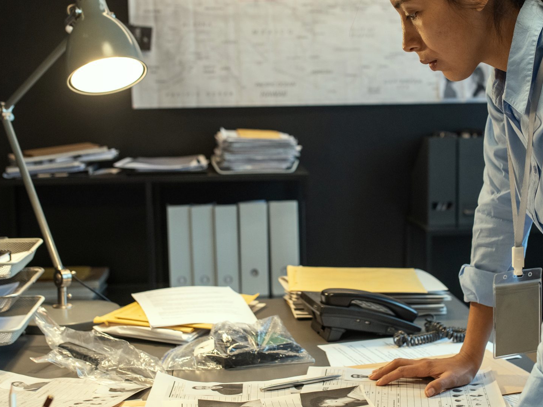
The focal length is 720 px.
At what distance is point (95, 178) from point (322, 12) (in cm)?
120

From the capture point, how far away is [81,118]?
3240 millimetres

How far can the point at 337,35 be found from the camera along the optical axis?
125 inches

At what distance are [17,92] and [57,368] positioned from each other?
0.66 m

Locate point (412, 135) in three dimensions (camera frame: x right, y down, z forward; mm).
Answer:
(648, -314, 3276)

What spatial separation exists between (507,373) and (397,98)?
7.37 ft

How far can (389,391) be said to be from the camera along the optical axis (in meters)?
1.06

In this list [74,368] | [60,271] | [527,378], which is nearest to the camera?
[527,378]

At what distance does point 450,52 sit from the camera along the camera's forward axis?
102 cm

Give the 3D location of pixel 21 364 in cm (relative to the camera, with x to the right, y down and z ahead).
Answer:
(-42, 27, 128)

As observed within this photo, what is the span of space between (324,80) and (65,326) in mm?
2006

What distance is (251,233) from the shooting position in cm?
296

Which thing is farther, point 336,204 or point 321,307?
point 336,204

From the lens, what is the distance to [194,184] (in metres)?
3.28

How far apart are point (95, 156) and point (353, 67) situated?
1169mm

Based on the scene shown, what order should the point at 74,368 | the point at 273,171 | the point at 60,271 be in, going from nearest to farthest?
the point at 74,368, the point at 60,271, the point at 273,171

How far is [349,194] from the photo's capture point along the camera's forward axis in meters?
3.32

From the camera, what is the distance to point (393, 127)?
3.27 metres

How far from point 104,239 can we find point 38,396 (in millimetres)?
2271

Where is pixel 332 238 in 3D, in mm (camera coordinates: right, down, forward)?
(283, 161, 3351)

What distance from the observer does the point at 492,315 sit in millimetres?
1125

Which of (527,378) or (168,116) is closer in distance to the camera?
(527,378)

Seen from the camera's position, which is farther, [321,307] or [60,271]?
[60,271]
